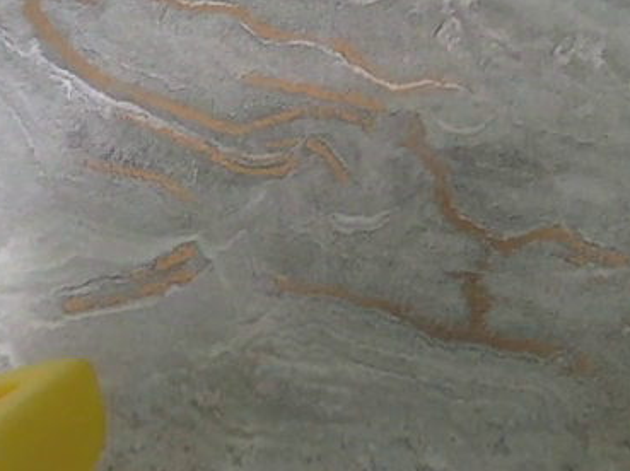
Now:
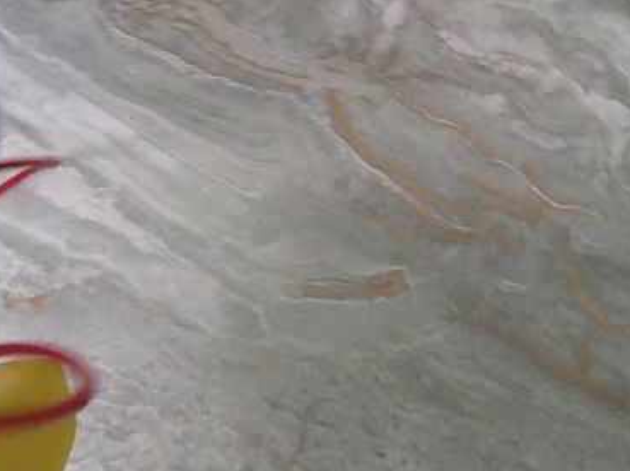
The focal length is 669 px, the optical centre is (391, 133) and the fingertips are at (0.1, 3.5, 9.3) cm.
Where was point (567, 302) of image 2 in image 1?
[438, 225]
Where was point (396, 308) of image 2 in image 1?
[199, 296]
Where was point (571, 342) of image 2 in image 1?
[454, 280]
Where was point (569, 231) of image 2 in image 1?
[420, 120]
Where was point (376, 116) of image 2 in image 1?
[104, 22]
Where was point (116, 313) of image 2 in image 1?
out of view
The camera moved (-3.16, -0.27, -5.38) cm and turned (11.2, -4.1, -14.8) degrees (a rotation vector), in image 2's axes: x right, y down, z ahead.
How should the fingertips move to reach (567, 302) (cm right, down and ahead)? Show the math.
Match in image 1: (438, 225)
Lens distortion: small
Corrected for the turn = (438, 225) rotated by (-11.2, 4.1, 14.8) degrees = (446, 379)
Disparity in x = 446 − 567 = -121 px
Pixels from centre = 446 − 391 = 55 px
Depth = (focal length × move right − pixels from centre × move ahead) / disparity = (669 × (-3.16) − 55 × (-5.38)) / (-121) = (-2114.04 − (-295.9)) / (-121) = -1818.14 / (-121) = 15.0 cm
Right of the camera = (x − centre x) × depth / focal length = (567 − 391) × 15.0 / 669 = 3.9 cm
Down from the camera = (y − centre y) × depth / focal length = (302 − 133) × 15.0 / 669 = 3.8 cm
From the fingertips = (right, down, depth) − fingertips = (3.9, 3.8, 15.0) − (0.1, 3.5, 9.3) = (3.8, 0.3, 5.7) cm
If I closed now, would that point be between the fingertips? no
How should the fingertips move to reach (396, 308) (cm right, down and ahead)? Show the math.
Match in image 1: (199, 296)
Lens distortion: small
Corrected for the turn = (199, 296) rotated by (-11.2, 4.1, 14.8) degrees = (186, 384)
Disparity in x = 186 − 396 = -210 px
Pixels from centre = 186 − 391 = -205 px
Depth = (focal length × move right − pixels from centre × move ahead) / disparity = (669 × (-3.16) − (-205) × (-5.38)) / (-210) = (-2114.04 − 1102.9) / (-210) = -3216.94 / (-210) = 15.3 cm
Right of the camera = (x − centre x) × depth / focal length = (396 − 391) × 15.3 / 669 = 0.1 cm
Down from the camera = (y − centre y) × depth / focal length = (308 − 133) × 15.3 / 669 = 4.0 cm
From the fingertips = (right, down, depth) − fingertips = (0.1, 4.0, 15.3) − (0.1, 3.5, 9.3) = (0.0, 0.5, 6.0) cm
If I closed now, would that point be between the fingertips? no
